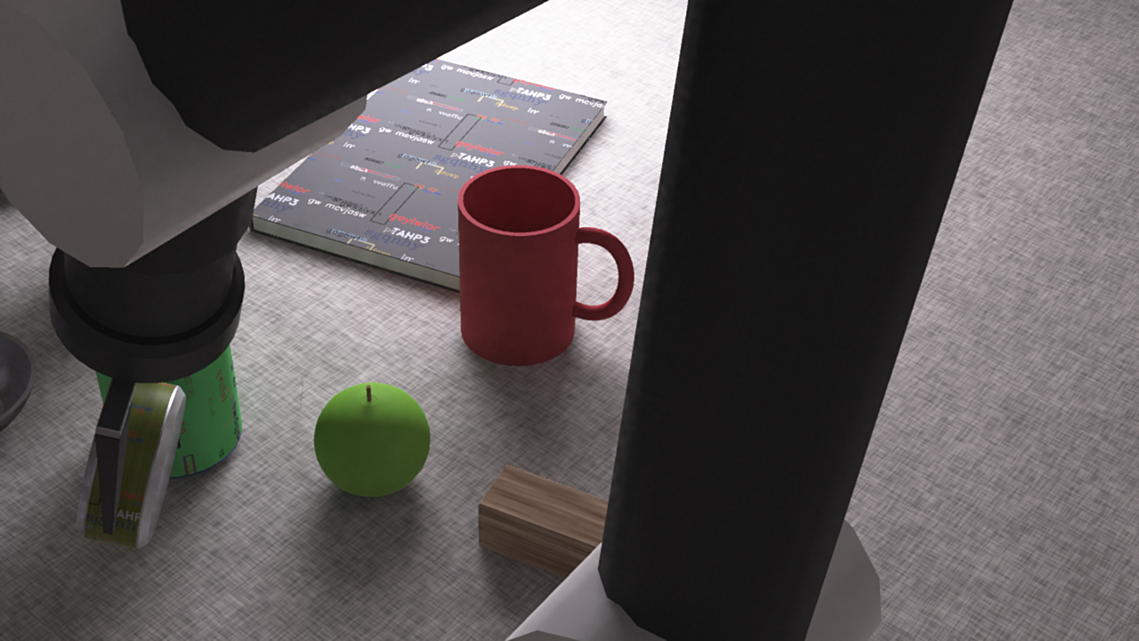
### What distance is the spot at pixel (491, 282) from the camera at? Answer in a sentence.
Its depth is about 34.8 inches.

### Okay, the mug at (527, 268) versus the can at (139, 470): which one's closer to the camera? Tell me briefly.
Closer: the can

### From this vantage point, how far off is the book at (422, 166)? Tell me briefly.
41.9 inches, roughly.

### Tell me the distance from the camera to the block at (540, 522). Tell me briefly.
Somewhere near 30.6 inches.

### How far would I have to move to get from the block at (540, 522) to the can at (139, 470) in a straight line? Answer in a sentence.
They're about 8.1 inches apart.

### Please verify whether the lens is less than 25 inches from the spot at pixel (856, 66). Return a boolean.
true

### How far is the spot at pixel (858, 162) from me, looking through this camera? Tell me briefly.
About 13.5 inches.

### please estimate depth for the spot at pixel (228, 421)
Tell me briefly.
Depth: 33.0 inches.

